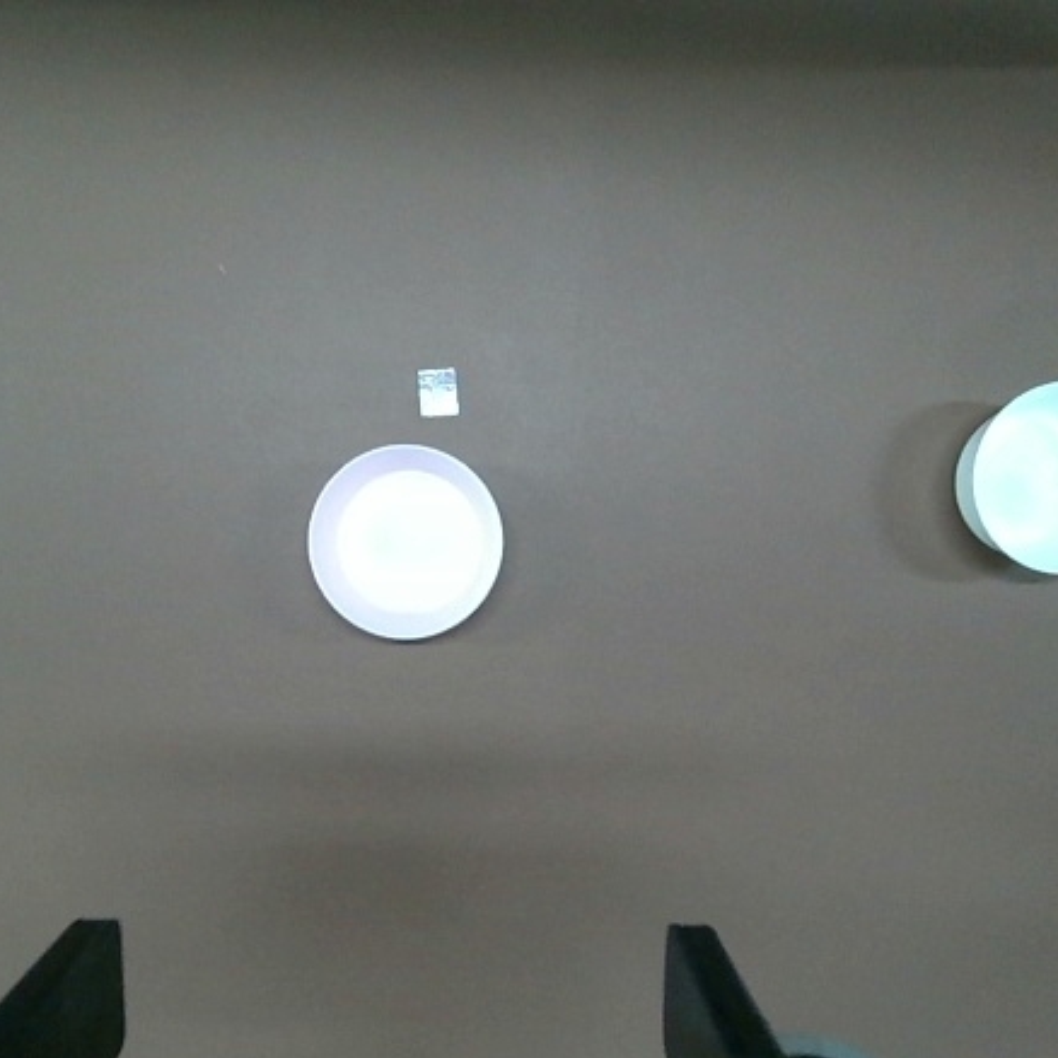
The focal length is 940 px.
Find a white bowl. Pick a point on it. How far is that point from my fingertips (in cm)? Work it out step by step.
Where the fingertips would meet: at (398, 944), depth ≈ 16.4 cm
White bowl: at (404, 520), depth ≈ 61.5 cm
Forward = object depth - fingertip depth = 61.5 - 16.4 = 45.1 cm
Right of the fingertips ≈ -2.4 cm
Down from the fingertips ≈ -10.8 cm
Total distance = √(forward² + right² + down²) = √(45.1² + (-2.4)² + (-10.8)²) = 46.4 cm
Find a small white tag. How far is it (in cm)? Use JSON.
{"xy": [436, 385], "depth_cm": 61.2}
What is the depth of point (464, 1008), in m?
0.634
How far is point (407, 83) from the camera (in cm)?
59.9
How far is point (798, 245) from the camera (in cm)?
60.5
